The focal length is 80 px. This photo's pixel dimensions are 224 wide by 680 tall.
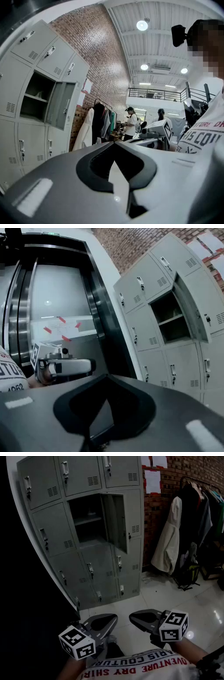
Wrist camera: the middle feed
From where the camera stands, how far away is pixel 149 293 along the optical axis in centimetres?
68.5

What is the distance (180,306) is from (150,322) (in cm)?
29.7

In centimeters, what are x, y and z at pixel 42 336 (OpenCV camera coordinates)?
(-62.9, -1.9, 63.5)

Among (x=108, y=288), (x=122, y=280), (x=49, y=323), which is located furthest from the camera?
(x=108, y=288)

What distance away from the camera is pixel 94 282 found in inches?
38.35

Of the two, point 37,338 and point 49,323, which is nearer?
point 37,338

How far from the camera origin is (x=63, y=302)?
0.826m

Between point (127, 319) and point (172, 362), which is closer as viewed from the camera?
point (172, 362)

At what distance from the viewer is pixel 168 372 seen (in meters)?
0.685

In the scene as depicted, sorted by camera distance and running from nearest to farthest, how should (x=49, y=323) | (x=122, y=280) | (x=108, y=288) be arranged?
(x=49, y=323) < (x=122, y=280) < (x=108, y=288)

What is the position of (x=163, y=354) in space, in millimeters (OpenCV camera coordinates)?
(468, 136, 708)

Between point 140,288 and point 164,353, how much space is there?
0.674 metres

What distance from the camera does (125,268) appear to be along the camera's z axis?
123.4cm

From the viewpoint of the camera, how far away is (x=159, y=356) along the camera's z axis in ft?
2.412

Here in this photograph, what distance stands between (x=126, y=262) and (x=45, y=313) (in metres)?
1.582

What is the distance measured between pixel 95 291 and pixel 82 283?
0.280 m

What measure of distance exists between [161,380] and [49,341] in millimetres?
1145

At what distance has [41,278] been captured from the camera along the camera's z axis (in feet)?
2.344

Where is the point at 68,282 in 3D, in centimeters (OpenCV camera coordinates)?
(-59.6, -76.9, 91.7)

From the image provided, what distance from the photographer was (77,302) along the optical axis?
3.044ft

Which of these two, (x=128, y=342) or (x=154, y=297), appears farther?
(x=128, y=342)

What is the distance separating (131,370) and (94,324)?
2.207ft

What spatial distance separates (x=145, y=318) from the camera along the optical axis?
0.774 metres
